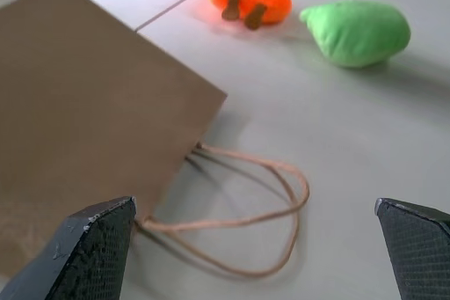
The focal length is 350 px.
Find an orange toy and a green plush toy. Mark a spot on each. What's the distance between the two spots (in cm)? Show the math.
Orange toy: at (255, 0), depth ≈ 35.7 cm
Green plush toy: at (357, 32), depth ≈ 31.3 cm
Offset across the image ≈ 10.3 cm
Depth offset = 35.7 − 31.3 = 4.4 cm
Straight-line distance = √(offset across the image² + depth offset²) = √(10.3² + 4.4²) = 11.2 cm
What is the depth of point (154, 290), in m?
0.193
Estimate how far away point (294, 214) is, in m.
0.230
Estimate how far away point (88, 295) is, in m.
0.069
